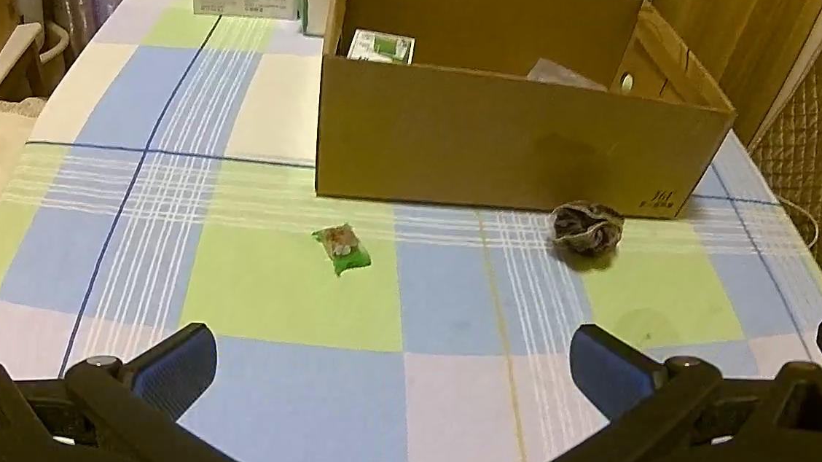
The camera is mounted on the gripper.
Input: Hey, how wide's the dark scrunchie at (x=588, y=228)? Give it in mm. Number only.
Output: 41
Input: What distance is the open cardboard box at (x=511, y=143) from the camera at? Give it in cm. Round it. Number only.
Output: 40
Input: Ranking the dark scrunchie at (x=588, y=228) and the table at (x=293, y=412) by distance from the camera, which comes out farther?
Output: dark scrunchie
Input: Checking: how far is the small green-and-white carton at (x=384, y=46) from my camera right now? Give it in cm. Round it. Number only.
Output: 47
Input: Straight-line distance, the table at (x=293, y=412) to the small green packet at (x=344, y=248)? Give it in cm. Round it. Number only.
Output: 12
